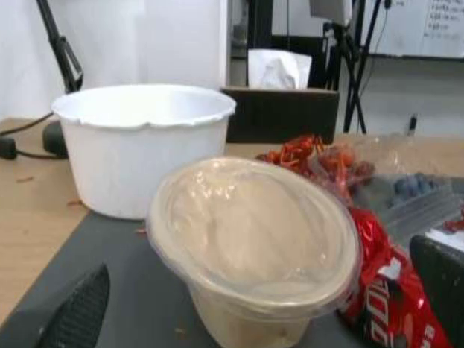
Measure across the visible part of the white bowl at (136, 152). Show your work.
Real size ≈ 17.8 cm
Opposite edges: (68, 152), (223, 152)
Size in pixels = 223 - 68 = 155 px
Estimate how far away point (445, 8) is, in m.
2.357
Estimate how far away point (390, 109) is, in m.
2.794
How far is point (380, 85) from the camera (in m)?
2.731
